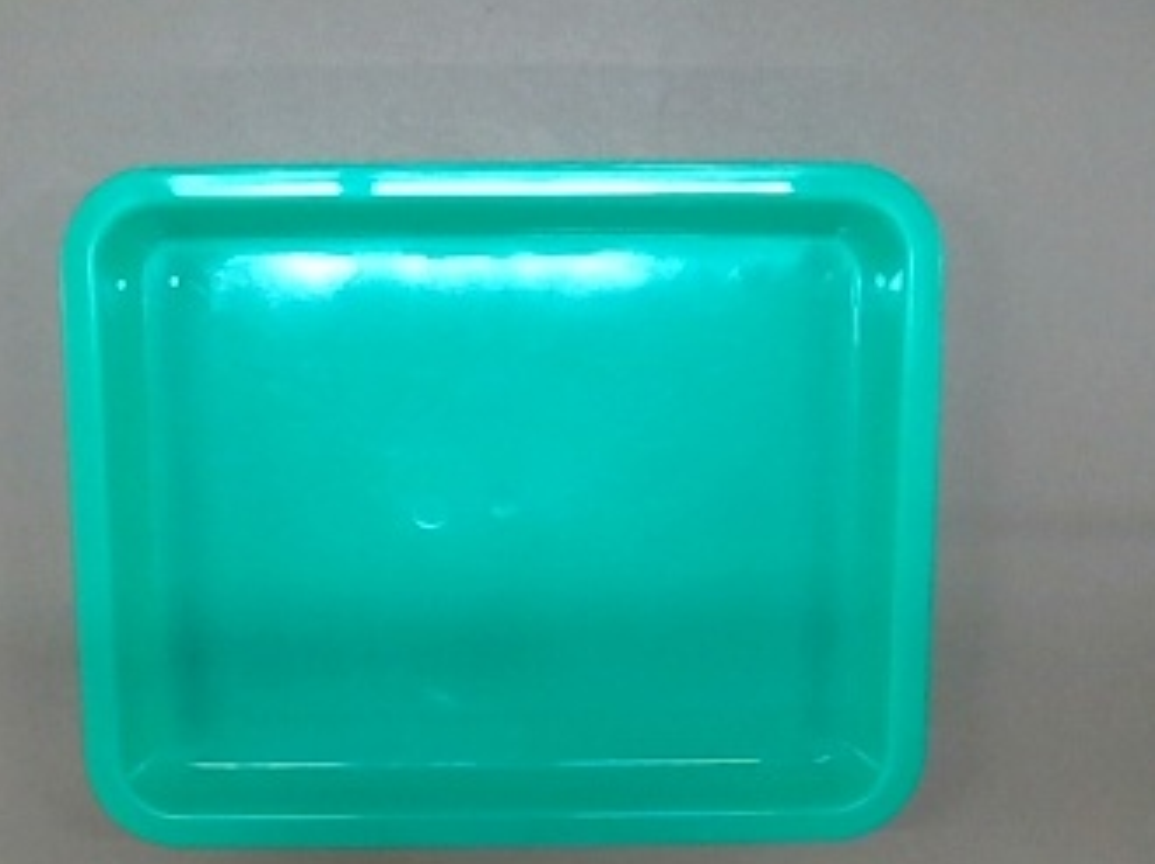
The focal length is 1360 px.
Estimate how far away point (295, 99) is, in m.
0.528
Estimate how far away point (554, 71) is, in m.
0.527
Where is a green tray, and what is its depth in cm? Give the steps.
Location: (502, 491)
Opposite edges: (75, 505), (932, 505)
Apparent size = 932 − 75 = 857 px
True size ≈ 33.1 cm
Distance = focal length × true size / apparent size = 1360 × 33.1 / 857 = 52.5 cm
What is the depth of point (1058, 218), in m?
0.536
